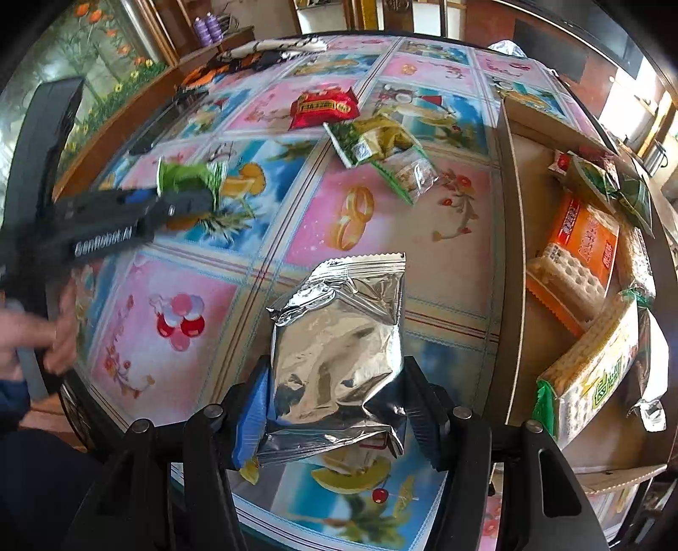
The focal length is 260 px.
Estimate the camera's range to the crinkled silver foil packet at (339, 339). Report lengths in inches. It's roughly 4.2 inches from the lens.
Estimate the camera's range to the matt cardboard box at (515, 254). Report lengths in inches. It's roughly 4.7 inches from the lens.
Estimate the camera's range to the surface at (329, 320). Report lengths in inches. It's roughly 4.3 inches from the lens.
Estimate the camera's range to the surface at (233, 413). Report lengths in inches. It's roughly 2.9 inches from the lens.
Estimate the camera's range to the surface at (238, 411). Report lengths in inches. It's roughly 2.9 inches from the lens.
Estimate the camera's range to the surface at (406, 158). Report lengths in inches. It's roughly 6.3 inches from the lens.
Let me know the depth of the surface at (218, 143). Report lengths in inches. 9.2 inches.
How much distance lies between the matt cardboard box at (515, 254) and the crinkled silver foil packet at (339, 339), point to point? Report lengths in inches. I'd say 4.2 inches.
